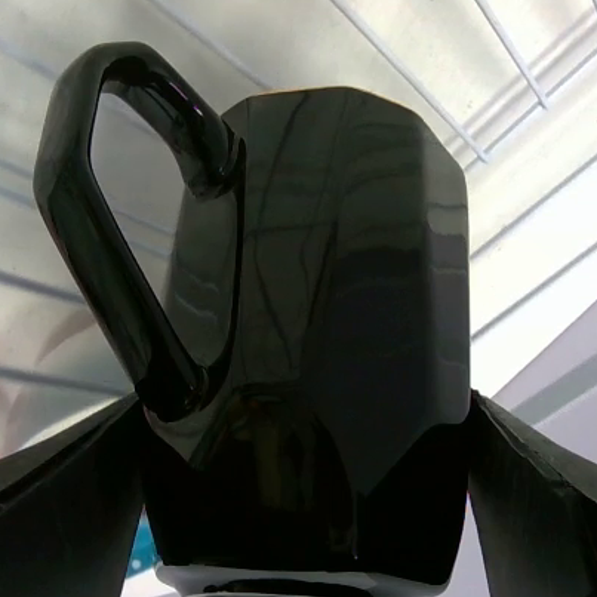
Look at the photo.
### please estimate depth for the glossy black mug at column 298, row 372
Measure in cm. No need to be exact. Digits only.
11

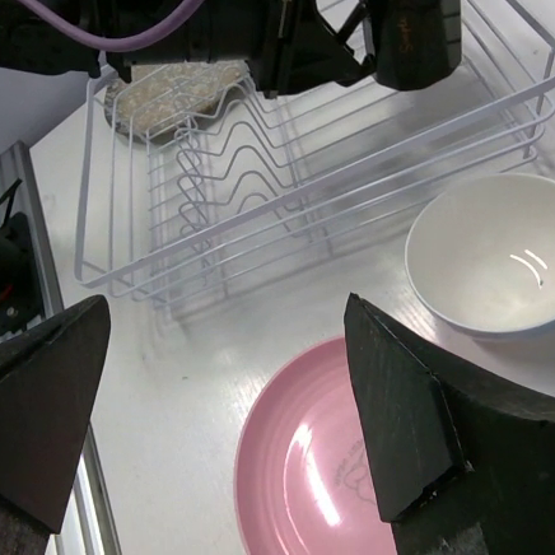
### please estimate depth for the pink plate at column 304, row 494
Measure in cm. No need to be exact. Digits only.
36

